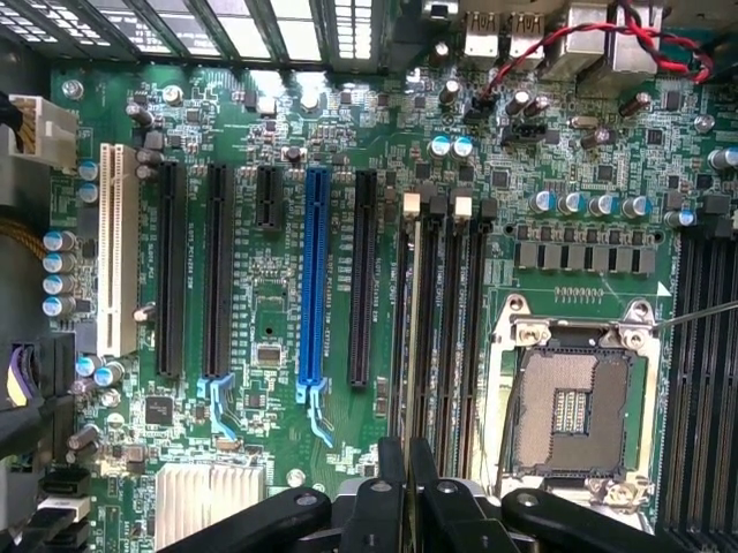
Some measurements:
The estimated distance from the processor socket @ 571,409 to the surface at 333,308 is 4.5 inches.
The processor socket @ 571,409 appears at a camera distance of 7.9 inches.
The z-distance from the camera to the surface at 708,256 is 7.8 inches.
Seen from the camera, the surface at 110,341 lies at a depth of 7.2 inches.
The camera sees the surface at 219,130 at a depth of 7.6 inches.
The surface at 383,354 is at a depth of 7.9 inches.
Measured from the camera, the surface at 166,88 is 7.5 inches away.
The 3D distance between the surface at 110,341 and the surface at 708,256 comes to 10.2 inches.
